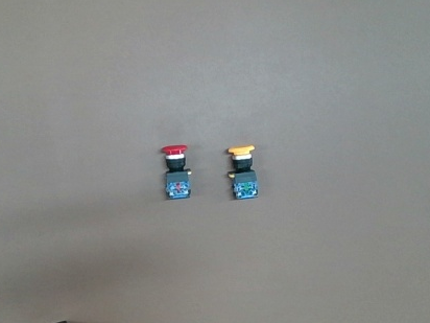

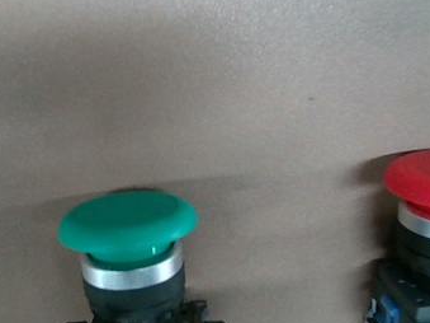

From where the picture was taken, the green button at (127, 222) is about 5 inches away.
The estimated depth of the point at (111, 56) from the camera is 5 inches.
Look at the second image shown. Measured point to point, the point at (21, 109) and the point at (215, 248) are 3 inches apart.
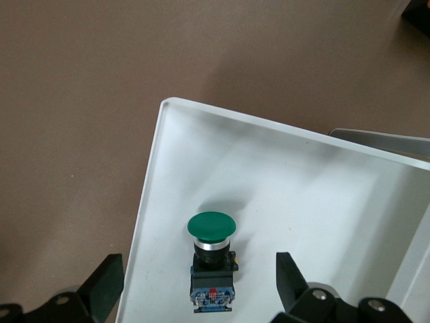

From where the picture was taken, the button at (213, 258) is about 8 inches away.
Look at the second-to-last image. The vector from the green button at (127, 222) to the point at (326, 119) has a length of 3 inches.
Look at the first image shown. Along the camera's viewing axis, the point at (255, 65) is 24 inches out.
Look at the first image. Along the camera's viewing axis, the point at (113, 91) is 24 inches out.
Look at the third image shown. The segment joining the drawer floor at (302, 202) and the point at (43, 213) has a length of 11 inches.
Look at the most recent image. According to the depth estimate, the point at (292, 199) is 9 inches from the camera.
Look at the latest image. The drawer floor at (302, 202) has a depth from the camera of 9 inches.
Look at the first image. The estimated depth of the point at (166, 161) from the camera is 24 inches.
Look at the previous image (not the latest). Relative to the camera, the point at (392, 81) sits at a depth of 6 inches.
